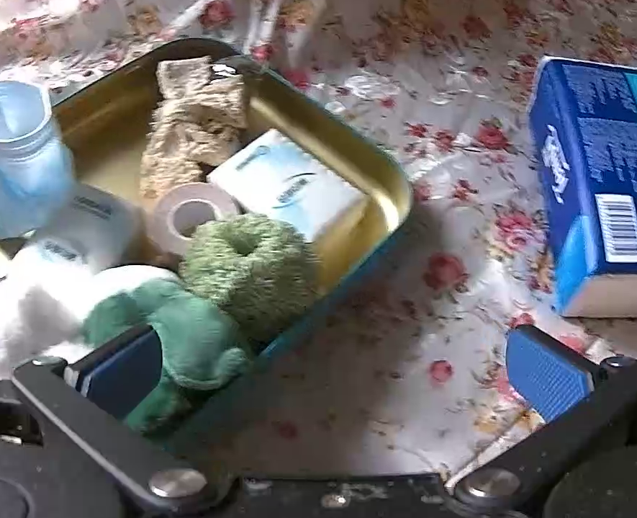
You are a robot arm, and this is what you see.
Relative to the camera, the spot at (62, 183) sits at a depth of 0.25 m.
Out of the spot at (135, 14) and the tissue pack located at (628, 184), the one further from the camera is the spot at (135, 14).
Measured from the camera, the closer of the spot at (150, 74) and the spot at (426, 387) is the spot at (426, 387).
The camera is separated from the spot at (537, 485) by 0.06 m.
